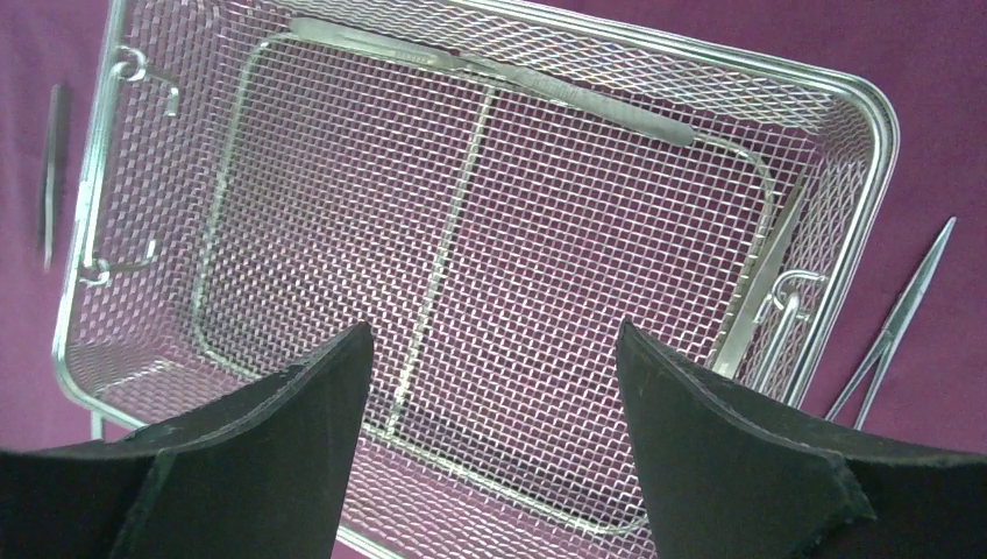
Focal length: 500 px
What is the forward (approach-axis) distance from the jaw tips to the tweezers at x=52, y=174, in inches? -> Roughly 8.0 inches.
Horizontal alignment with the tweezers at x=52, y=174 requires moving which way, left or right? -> Left.
